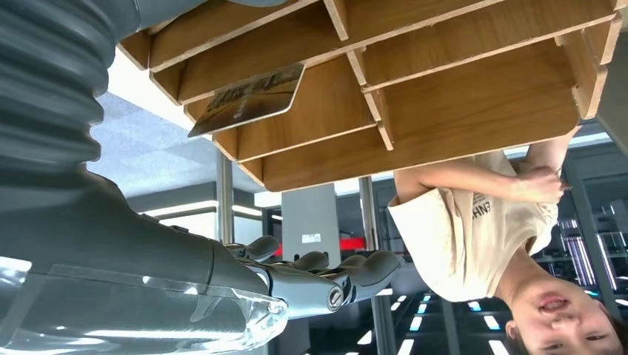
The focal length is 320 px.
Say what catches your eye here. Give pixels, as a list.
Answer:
- single room key card (247, 99)

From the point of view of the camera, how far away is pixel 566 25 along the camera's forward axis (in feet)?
0.42

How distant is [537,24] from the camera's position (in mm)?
135

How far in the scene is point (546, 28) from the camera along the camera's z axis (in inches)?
5.22
